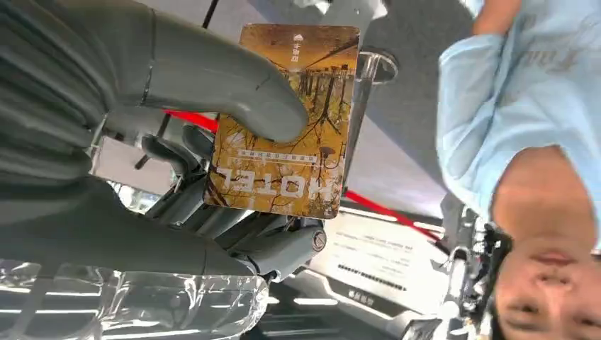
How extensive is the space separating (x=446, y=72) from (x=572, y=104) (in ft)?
0.702

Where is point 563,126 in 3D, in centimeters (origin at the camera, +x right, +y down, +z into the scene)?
(42.8, -7.5, 49.4)

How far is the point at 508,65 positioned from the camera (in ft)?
1.874

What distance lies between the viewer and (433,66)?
1707 millimetres

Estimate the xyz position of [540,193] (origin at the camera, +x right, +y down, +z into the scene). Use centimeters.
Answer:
(40.1, 3.4, 50.8)

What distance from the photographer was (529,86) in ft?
1.757

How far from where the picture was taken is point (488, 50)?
1.897 feet

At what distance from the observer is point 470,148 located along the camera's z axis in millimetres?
595

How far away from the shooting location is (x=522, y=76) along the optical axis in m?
0.545

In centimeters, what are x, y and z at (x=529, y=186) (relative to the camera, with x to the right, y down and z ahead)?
(39.0, 2.4, 51.8)

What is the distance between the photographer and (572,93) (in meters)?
0.492

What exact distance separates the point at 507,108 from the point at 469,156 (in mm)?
108

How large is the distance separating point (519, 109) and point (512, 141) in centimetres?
5.8

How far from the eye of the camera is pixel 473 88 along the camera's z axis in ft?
1.942

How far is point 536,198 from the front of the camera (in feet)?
1.676
